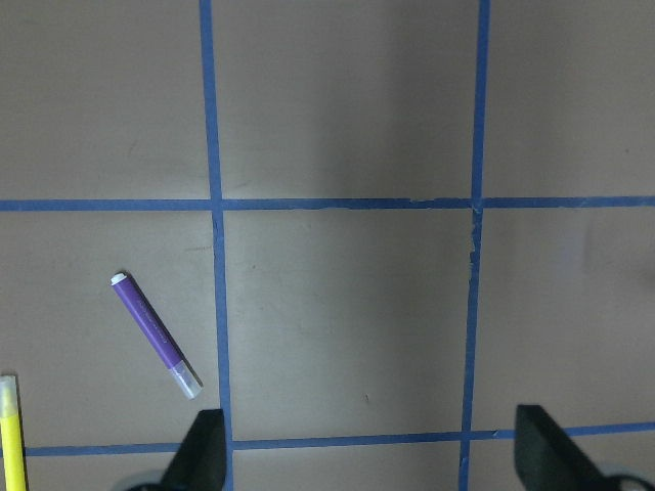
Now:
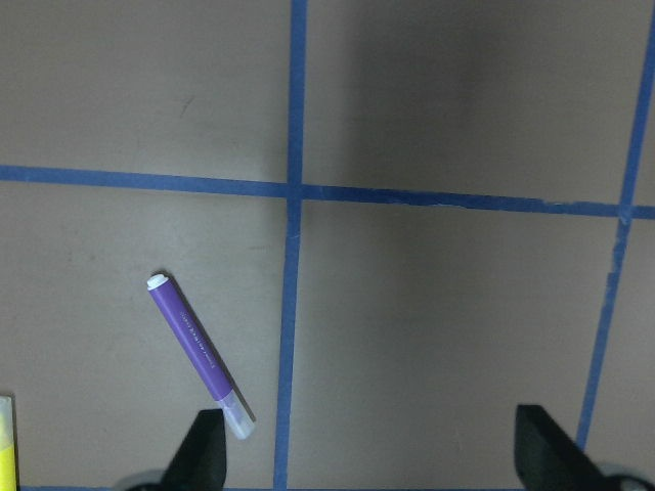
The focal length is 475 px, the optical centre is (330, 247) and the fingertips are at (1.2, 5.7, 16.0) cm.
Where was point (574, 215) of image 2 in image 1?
[436, 209]
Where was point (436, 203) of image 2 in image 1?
[326, 206]
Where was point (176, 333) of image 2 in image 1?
[135, 318]
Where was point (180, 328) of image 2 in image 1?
[138, 313]
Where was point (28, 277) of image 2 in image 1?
[23, 282]
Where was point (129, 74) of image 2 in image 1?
[89, 127]
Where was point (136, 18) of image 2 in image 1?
[92, 87]
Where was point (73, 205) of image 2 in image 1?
[53, 225]
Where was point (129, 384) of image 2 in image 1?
[103, 360]
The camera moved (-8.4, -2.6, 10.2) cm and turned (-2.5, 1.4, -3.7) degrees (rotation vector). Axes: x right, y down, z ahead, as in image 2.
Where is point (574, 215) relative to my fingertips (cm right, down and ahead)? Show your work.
In image 1: (436, 209)
Lens distortion: small
With the camera's turn undone = (436, 209) rotated by (2.5, -1.4, 3.7) degrees = (427, 195)
Shift in x = 427 - 574 = -147 px
Pixels from centre = 427 - 330 = 97 px
Depth = (focal length * move right - pixels from centre * move ahead) / shift = (475 * (-8.4) - 97 * 10.2) / (-147) = (-3990 - 989.4) / (-147) = -4979.4 / (-147) = 33.9 cm
Right of the camera = (x - centre x) * depth / focal length = (574 - 330) * 33.9 / 475 = 17.4 cm
Down from the camera = (y - centre y) * depth / focal length = (215 - 247) * 33.9 / 475 = -2.3 cm
Offset = (right, down, depth) - fingertips = (17.4, -2.3, 33.9) - (1.2, 5.7, 16.0) = (16.2, -8.0, 17.9) cm
Between the fingers? no
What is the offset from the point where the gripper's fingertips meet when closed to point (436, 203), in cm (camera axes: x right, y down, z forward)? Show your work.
In image 1: (326, 206)
Lens distortion: small
With the camera's turn undone = (326, 206) rotated by (2.5, -1.4, 3.7) degrees = (318, 184)
Shift in x = 318 - 436 = -118 px
Pixels from centre = 318 - 330 = -12 px
Depth = (focal length * move right - pixels from centre * move ahead) / shift = (475 * (-8.4) - (-12) * 10.2) / (-118) = (-3990 - (-122.4)) / (-118) = -3867.6 / (-118) = 32.8 cm
Right of the camera = (x - centre x) * depth / focal length = (436 - 330) * 32.8 / 475 = 7.3 cm
Down from the camera = (y - centre y) * depth / focal length = (203 - 247) * 32.8 / 475 = -3.0 cm
Offset = (right, down, depth) - fingertips = (7.3, -3.0, 32.8) - (1.2, 5.7, 16.0) = (6.1, -8.7, 16.8) cm
Between the fingers? no
